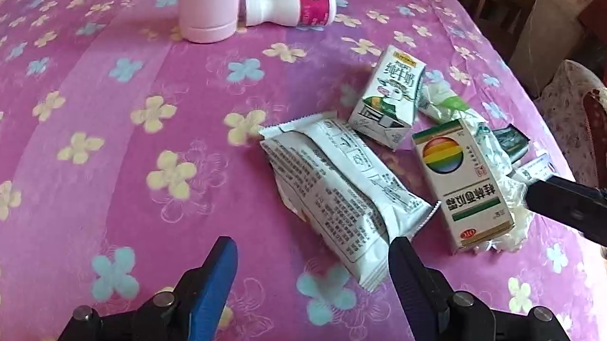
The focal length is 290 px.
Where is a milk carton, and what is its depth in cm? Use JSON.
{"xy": [387, 97], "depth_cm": 22.8}
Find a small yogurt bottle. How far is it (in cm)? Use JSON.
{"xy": [292, 7], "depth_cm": 30.3}
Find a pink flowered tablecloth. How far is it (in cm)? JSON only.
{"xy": [73, 88], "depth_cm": 21.4}
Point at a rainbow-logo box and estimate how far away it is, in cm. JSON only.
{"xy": [463, 183], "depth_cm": 19.7}
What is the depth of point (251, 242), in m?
0.178
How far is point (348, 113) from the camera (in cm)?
26.3
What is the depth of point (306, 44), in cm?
31.8
